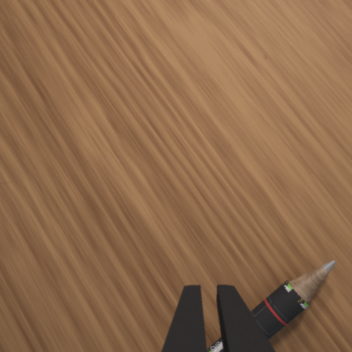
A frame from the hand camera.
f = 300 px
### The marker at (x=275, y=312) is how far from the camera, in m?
about 0.185 m

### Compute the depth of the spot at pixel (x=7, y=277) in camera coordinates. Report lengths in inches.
about 9.6 in

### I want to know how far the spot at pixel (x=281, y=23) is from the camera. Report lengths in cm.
about 21.1 cm

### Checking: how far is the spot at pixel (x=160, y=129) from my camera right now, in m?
about 0.224 m

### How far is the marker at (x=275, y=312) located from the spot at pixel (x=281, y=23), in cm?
about 19.2 cm

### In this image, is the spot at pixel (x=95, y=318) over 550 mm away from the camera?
no

